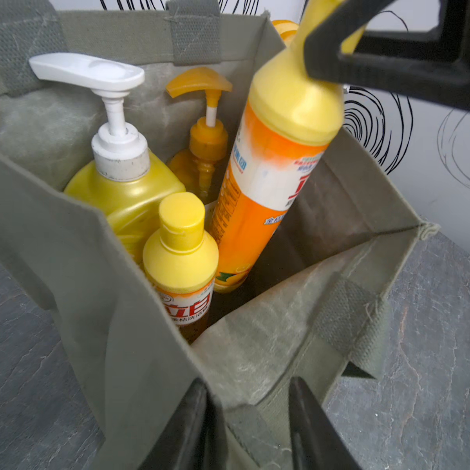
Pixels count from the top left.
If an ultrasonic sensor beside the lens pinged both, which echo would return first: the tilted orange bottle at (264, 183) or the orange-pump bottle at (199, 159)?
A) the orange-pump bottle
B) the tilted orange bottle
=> B
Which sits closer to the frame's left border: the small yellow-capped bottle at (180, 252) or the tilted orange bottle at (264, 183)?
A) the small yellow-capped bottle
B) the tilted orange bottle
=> A
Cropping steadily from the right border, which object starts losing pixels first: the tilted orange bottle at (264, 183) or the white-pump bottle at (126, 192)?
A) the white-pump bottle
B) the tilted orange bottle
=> B
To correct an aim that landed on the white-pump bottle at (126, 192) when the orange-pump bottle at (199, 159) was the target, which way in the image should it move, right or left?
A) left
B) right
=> B
